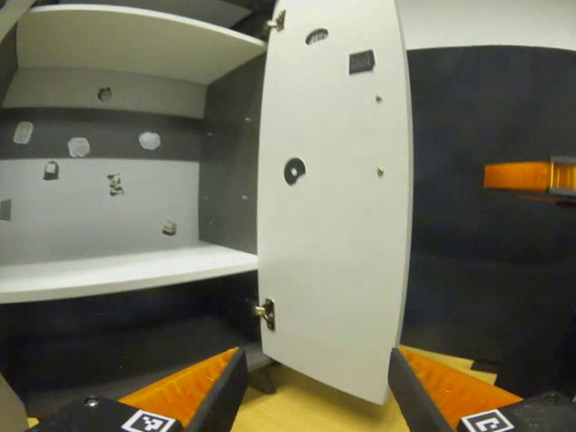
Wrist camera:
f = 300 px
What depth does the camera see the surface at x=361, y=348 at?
30.7 centimetres
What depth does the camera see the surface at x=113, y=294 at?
49.3 centimetres
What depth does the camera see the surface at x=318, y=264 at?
35.2 centimetres
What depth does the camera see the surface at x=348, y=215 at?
31.8 centimetres
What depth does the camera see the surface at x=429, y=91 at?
108.3 centimetres
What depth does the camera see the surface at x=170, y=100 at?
58.9 centimetres
